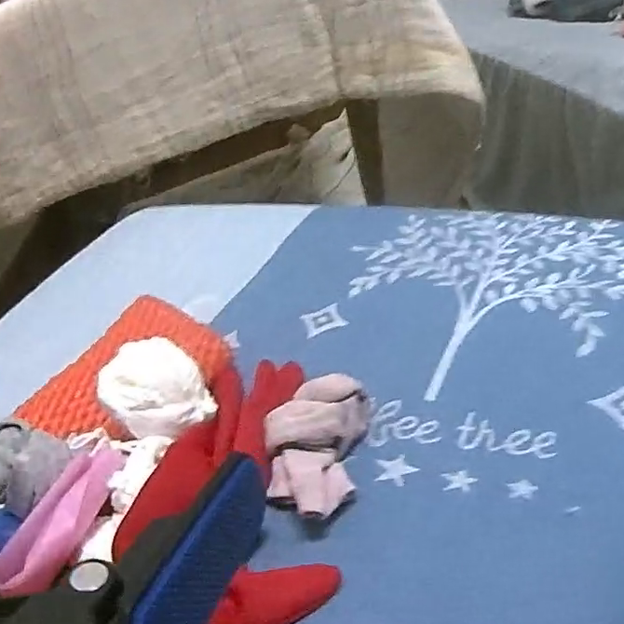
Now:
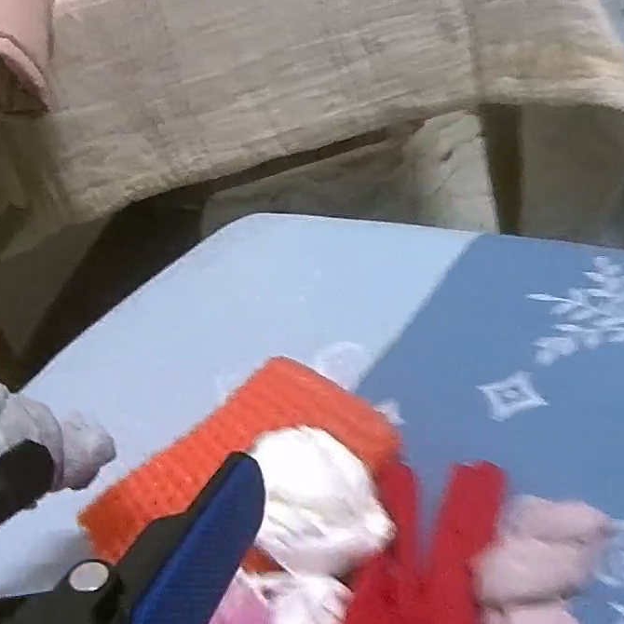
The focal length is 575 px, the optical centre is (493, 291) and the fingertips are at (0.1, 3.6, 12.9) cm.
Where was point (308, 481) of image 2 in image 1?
[152, 370]
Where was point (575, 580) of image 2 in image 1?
[335, 431]
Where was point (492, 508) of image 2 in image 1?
[287, 391]
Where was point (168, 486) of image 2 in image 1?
[59, 397]
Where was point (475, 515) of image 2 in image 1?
[272, 394]
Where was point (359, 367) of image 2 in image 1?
[212, 311]
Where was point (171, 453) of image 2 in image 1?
[64, 375]
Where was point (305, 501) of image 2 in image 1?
[149, 383]
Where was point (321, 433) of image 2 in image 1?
[168, 341]
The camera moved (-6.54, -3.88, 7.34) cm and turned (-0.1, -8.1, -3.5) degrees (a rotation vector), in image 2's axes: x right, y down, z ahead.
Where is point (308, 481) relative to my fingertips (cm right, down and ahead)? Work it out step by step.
Match in image 1: (152, 370)
Lens distortion: significant, but it mostly cancels in the depth
With the camera's turn undone = (152, 370) rotated by (0.1, 8.1, 3.5) degrees = (250, 346)
Disparity in y = 346 − 481 = -135 px
Pixels from centre = 346 − 291 = 55 px
Depth = (focal length × move down − pixels from centre × move ahead) ÷ disparity = (575 × (-3.88) − 55 × 7.34) ÷ (-135) = (-2231 − 403.7) ÷ (-135) = -2634.7 ÷ (-135) = 19.5 cm
Right of the camera ≈ -6.8 cm
Down from the camera ≈ 7.0 cm
Offset = (right, down, depth) − fingertips = (-6.8, 7.0, 19.5) − (0.1, 3.6, 12.9) = (-6.9, 3.4, 6.6) cm
Would the fingertips close on that exact spot? no
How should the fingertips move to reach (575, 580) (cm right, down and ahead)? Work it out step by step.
Match in image 1: (335, 431)
Lens distortion: too large to triangulate
Estimated depth ≈ 17.1 cm
Right of the camera ≈ 2.7 cm
Down from the camera ≈ 9.6 cm
Offset = (right, down, depth) − fingertips = (2.7, 9.6, 17.1) − (0.1, 3.6, 12.9) = (2.6, 6.0, 4.2) cm
Would the fingertips close on that exact spot? no
